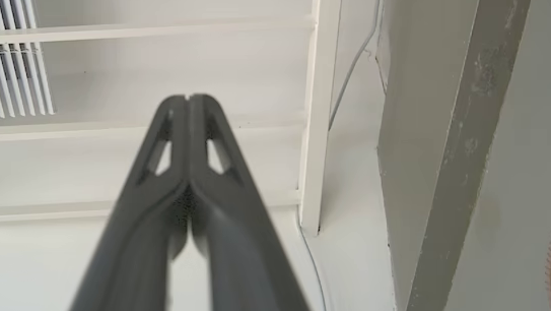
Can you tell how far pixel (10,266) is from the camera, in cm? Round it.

103

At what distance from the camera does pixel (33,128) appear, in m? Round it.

0.88

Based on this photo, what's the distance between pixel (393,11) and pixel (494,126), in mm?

298

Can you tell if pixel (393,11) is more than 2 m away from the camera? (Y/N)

N

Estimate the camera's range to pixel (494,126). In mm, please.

850

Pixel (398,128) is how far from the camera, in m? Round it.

1.04

